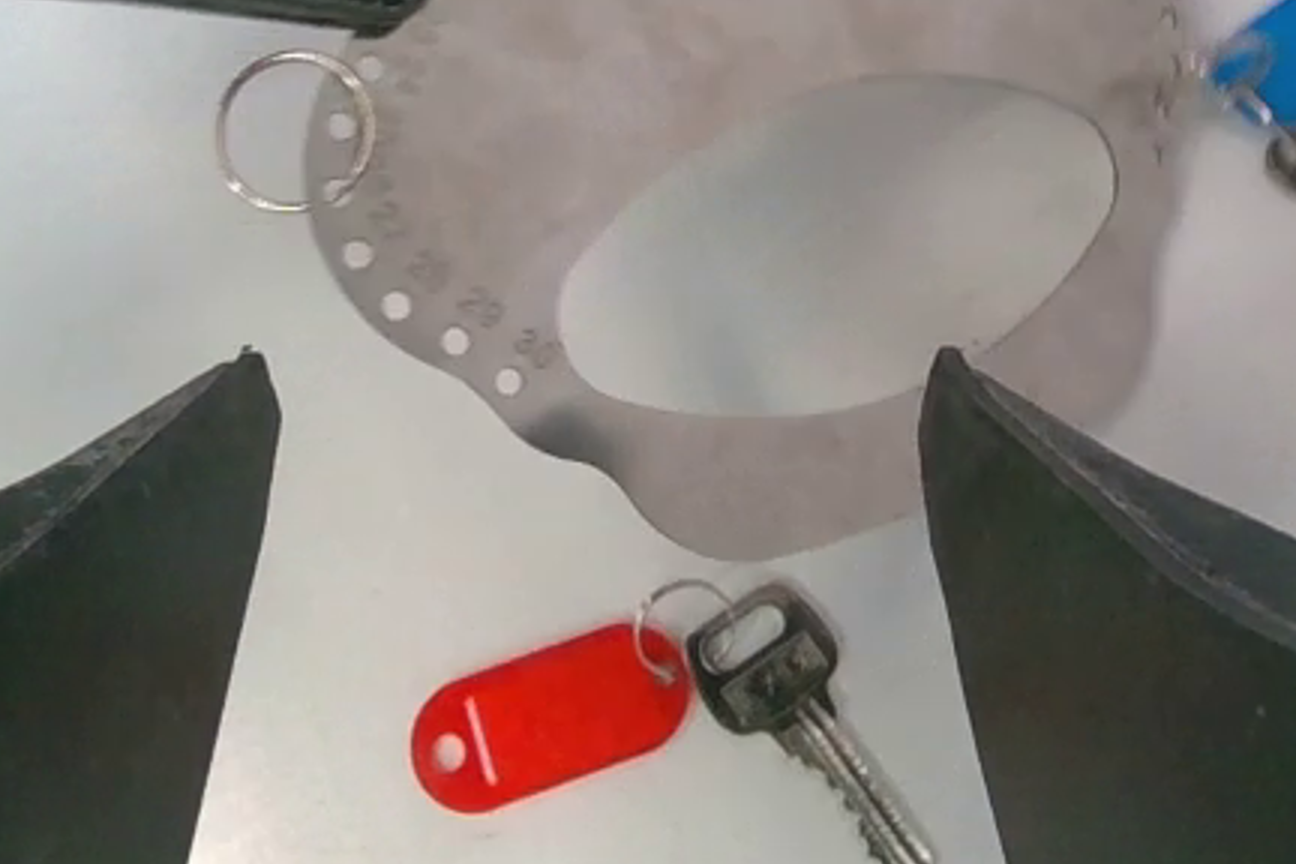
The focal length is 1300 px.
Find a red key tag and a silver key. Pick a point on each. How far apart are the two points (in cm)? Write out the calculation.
Red key tag: at (562, 712), depth: about 22.0 cm
Silver key: at (766, 688), depth: about 21.9 cm
Gap in the image plane: about 3.5 cm
Depth gap = 22.0 - 21.9 = 0.1 cm
Straight-line distance = sqrt(gap in the image plane^2 + depth gap^2) = sqrt(3.5^2 + 0.1^2) = 3.5 cm
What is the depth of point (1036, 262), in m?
0.247
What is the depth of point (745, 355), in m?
0.244
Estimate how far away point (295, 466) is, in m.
0.244
